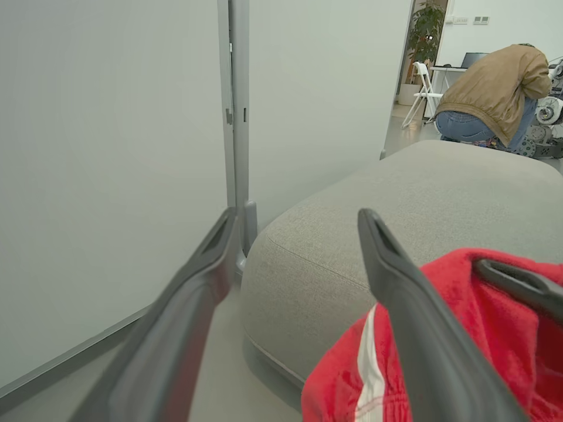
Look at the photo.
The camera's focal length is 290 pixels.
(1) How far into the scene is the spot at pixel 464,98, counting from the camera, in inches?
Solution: 65.1 inches.
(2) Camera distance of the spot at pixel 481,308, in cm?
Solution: 13.8 centimetres.
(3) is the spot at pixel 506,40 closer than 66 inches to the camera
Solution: No.
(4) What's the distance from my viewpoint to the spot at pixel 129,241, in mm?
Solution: 589 millimetres.
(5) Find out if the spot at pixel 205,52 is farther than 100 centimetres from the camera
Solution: No.
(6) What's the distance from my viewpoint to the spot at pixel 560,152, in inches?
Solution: 92.3 inches.
